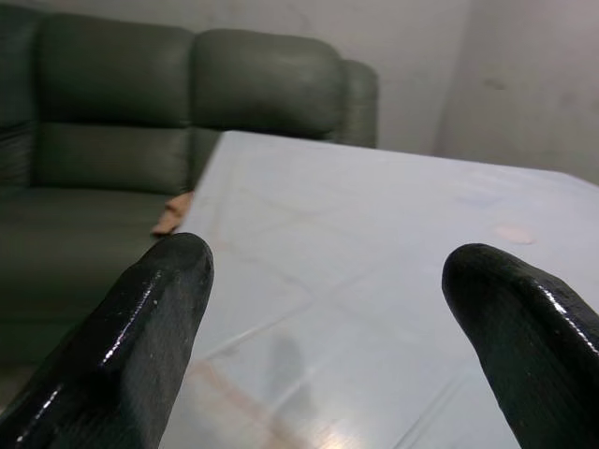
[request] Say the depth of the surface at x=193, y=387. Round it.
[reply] roughly 22 centimetres
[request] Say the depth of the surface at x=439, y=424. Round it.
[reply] roughly 22 centimetres
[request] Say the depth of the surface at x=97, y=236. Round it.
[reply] roughly 92 centimetres
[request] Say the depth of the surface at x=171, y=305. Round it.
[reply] roughly 7 centimetres
